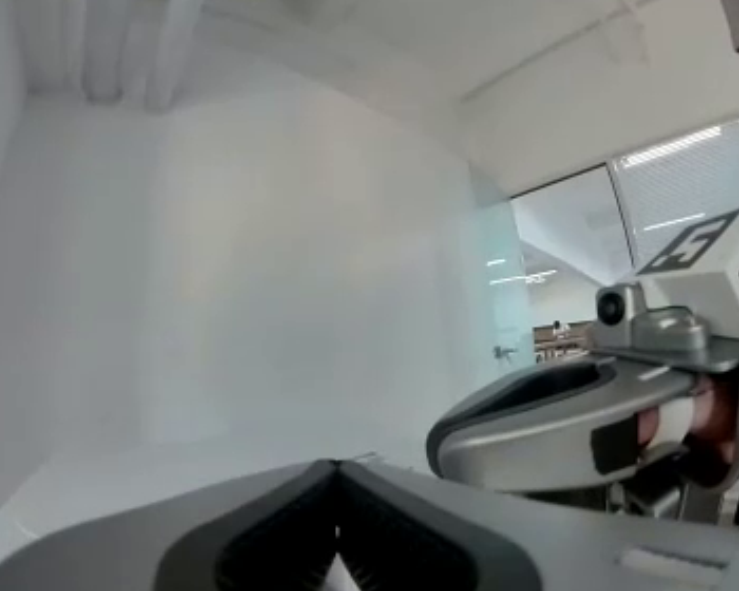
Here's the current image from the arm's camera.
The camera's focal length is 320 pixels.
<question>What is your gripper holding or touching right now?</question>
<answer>It doesn't appear to be holding anything.</answer>
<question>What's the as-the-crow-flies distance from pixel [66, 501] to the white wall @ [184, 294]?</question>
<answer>0.8 m</answer>
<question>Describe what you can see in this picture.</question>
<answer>A gripper's closed jaws are at the bottom edge, with a second grey gripper device held by a hand on the right, in front of a big plain white surface and a glass partition.</answer>
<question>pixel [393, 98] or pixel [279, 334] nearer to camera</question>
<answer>pixel [279, 334]</answer>
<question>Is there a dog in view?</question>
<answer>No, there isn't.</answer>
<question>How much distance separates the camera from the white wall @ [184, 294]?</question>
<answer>1.0 m</answer>
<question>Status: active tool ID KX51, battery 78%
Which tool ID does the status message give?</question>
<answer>KX51</answer>
